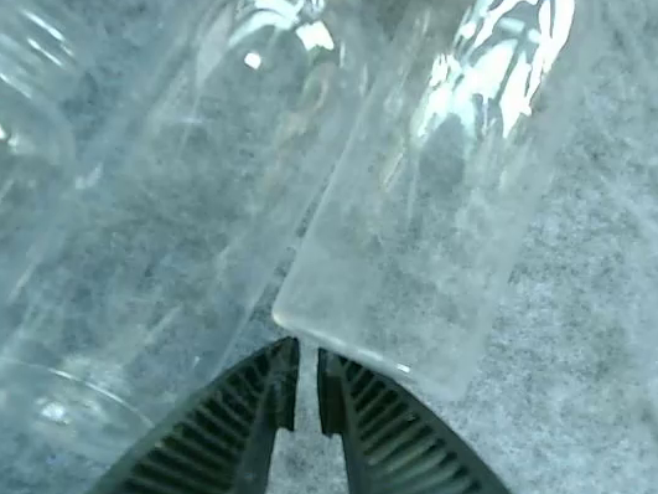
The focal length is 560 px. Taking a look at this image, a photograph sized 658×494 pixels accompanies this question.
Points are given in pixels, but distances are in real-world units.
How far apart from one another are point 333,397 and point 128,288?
0.053 m

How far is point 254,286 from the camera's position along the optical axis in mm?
130

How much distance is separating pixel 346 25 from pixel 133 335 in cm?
8.9

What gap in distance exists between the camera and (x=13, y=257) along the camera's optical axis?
0.123m

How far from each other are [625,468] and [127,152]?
0.145 meters

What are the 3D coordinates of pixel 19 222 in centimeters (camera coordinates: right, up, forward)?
(-6.7, 0.5, 12.4)

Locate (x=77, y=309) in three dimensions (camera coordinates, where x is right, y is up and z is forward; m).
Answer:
(-0.055, -0.014, 0.124)

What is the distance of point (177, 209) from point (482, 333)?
79mm

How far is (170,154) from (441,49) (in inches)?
2.82

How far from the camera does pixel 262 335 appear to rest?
13.0 cm

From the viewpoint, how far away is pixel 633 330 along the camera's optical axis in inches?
5.64

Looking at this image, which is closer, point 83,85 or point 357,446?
point 357,446

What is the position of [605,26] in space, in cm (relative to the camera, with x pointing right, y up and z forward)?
(7.4, 5.9, 14.8)

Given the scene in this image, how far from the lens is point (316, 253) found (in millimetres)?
132

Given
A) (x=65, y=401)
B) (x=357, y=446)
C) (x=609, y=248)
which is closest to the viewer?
(x=357, y=446)

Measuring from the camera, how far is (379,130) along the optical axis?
137mm

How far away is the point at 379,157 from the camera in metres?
0.136

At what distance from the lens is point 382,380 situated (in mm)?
108

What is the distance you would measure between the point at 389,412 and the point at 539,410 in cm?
5.8

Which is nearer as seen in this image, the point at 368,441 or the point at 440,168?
the point at 368,441

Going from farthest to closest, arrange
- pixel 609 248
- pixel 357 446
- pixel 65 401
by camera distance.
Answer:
1. pixel 609 248
2. pixel 65 401
3. pixel 357 446

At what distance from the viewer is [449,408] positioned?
13.5cm
